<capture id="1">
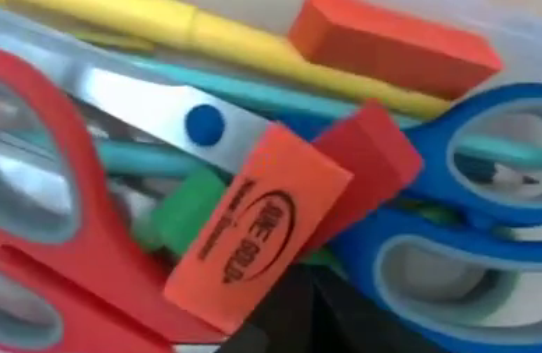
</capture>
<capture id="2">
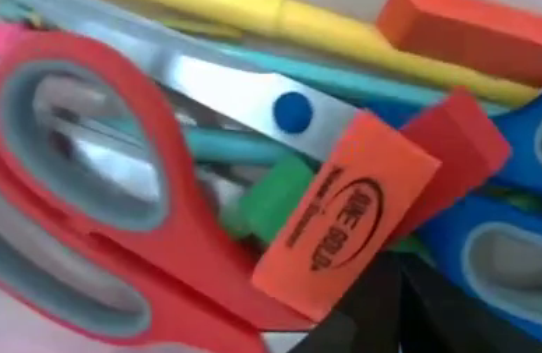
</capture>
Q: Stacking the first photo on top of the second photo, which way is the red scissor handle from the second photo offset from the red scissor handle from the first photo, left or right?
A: Right.
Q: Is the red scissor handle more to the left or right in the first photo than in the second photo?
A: Left.
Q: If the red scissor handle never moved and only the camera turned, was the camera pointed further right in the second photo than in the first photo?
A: No.
